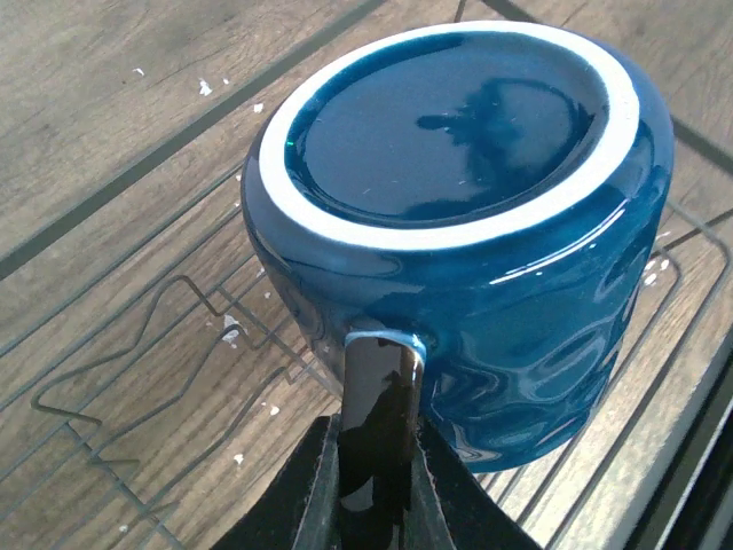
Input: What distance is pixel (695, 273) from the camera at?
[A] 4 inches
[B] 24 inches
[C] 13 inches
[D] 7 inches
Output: [C]
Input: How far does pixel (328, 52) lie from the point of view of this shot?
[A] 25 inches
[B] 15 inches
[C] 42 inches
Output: [B]
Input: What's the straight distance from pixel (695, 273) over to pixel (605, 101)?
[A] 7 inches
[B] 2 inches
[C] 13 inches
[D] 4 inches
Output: [C]
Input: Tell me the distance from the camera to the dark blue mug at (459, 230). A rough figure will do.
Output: 3 inches
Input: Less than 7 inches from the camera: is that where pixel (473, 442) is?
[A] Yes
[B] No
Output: [A]
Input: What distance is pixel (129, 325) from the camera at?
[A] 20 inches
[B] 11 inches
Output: [B]
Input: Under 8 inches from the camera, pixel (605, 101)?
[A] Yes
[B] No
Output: [A]
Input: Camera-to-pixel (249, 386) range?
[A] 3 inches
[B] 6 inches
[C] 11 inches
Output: [C]
